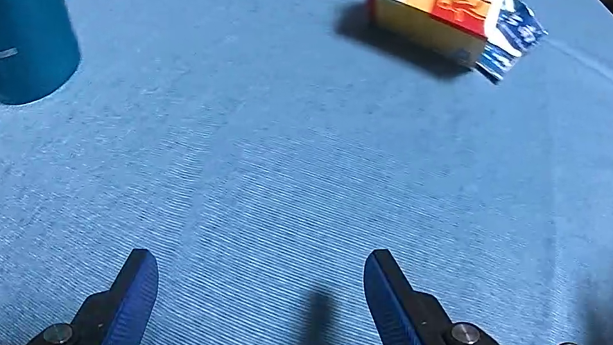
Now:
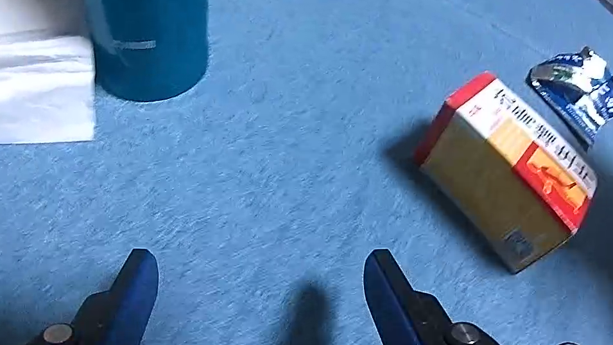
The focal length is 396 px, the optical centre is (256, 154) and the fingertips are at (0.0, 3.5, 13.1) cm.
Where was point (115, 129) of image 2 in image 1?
out of view
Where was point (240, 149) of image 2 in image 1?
[96, 129]
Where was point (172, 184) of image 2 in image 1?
[39, 168]
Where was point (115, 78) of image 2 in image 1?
out of view
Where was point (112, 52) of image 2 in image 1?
out of view
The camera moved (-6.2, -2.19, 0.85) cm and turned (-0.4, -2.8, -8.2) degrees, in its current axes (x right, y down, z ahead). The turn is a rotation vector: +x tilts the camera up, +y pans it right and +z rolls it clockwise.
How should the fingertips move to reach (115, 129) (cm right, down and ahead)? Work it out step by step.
In image 1: out of view, so can't triangulate
Depth: about 18.5 cm
Right of the camera: about -6.9 cm
Down from the camera: about -1.2 cm
From the fingertips = (right, down, depth) - fingertips = (-6.9, -1.2, 18.5) - (0.0, 3.5, 13.1) = (-6.9, -4.7, 5.4) cm
Between the fingers? no
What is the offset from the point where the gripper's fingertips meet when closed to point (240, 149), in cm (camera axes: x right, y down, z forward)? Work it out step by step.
In image 1: (96, 129)
Lens distortion: too large to triangulate
Depth: about 18.6 cm
Right of the camera = (x - centre x) * depth / focal length = (240 - 256) * 18.6 / 396 = -0.8 cm
Down from the camera = (y - centre y) * depth / focal length = (149 - 154) * 18.6 / 396 = -0.2 cm
From the fingertips = (right, down, depth) - fingertips = (-0.8, -0.2, 18.6) - (0.0, 3.5, 13.1) = (-0.8, -3.7, 5.5) cm
Between the fingers? no
